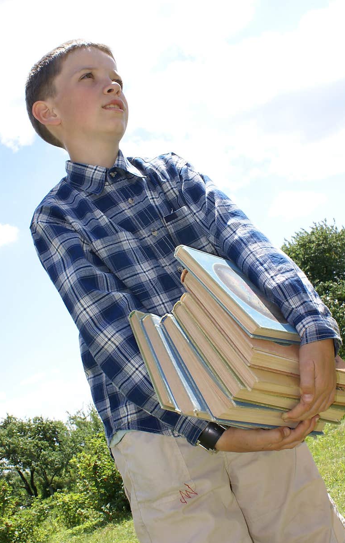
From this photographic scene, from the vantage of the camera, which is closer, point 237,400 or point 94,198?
point 237,400

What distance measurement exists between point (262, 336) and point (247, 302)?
0.13m

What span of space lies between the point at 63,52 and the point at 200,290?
5.16 feet

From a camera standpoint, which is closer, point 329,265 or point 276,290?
point 276,290

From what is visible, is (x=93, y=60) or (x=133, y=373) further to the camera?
(x=93, y=60)

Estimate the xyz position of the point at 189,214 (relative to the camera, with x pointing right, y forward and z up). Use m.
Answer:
(0.07, 2.06, 0.25)

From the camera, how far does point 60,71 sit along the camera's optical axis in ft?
7.73

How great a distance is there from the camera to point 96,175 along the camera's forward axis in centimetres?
216

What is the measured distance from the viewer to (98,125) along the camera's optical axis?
7.26 feet

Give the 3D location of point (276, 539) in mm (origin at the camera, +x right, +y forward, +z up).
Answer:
(380, 1704, -983)

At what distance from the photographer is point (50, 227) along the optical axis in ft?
6.44

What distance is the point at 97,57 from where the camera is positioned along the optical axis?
7.66 ft

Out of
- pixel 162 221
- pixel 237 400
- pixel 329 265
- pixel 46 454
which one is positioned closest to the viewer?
pixel 237 400

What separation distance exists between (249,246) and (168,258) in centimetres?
39

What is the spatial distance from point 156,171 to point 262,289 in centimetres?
90

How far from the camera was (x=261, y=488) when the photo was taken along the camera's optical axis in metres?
1.74

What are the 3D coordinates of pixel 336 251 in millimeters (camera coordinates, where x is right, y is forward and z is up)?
(10815, 31047, 1323)

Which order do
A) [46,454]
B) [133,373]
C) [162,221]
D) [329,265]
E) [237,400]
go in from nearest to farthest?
[237,400] < [133,373] < [162,221] < [329,265] < [46,454]

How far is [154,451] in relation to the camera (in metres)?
1.67

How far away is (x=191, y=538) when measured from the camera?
1584 millimetres

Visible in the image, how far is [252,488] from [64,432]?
145 feet

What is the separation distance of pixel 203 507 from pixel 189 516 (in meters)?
0.06

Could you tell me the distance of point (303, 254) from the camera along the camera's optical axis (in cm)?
3150
